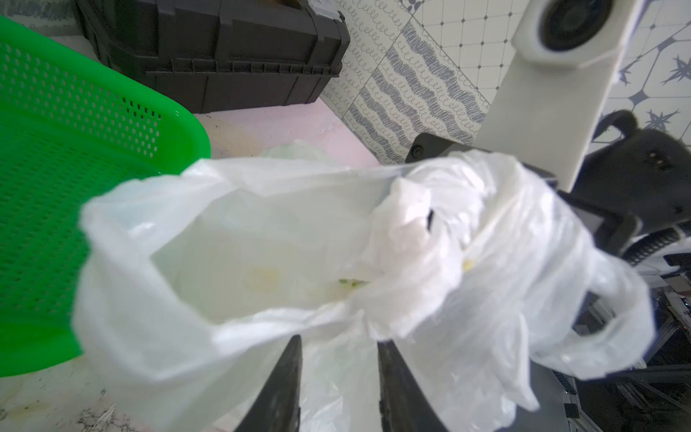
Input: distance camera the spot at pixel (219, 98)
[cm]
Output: Roughly 41 centimeters.
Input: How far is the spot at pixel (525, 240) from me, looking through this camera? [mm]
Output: Roughly 71 millimeters.
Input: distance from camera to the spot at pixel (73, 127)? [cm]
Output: Roughly 29 centimeters.
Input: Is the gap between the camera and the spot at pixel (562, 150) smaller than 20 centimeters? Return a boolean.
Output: True
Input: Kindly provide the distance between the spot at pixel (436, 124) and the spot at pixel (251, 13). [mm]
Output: Roughly 471 millimeters.
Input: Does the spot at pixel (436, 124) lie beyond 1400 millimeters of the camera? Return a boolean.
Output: False
